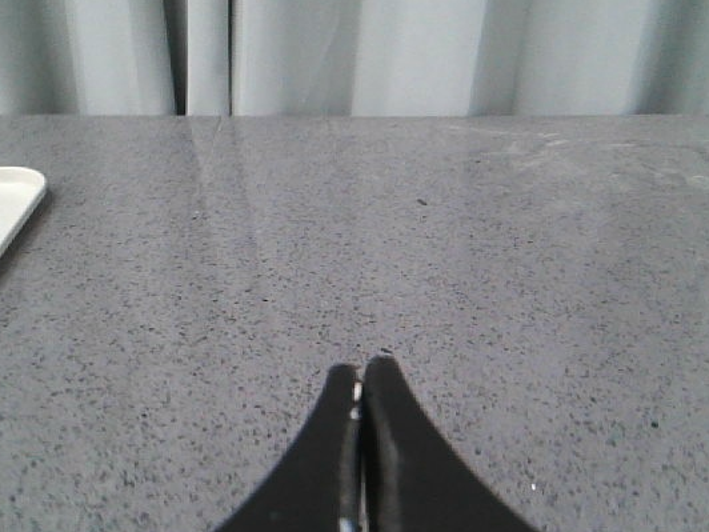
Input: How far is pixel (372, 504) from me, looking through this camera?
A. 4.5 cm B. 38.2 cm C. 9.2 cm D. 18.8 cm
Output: C
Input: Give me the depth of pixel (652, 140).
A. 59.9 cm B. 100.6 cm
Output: A
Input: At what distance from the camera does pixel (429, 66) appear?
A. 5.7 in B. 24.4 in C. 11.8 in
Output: B
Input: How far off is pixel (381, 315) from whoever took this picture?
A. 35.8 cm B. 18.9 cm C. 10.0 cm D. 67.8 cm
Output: A
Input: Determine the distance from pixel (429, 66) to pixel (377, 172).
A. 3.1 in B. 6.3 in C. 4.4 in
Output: B
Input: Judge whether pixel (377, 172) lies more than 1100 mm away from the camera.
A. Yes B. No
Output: B
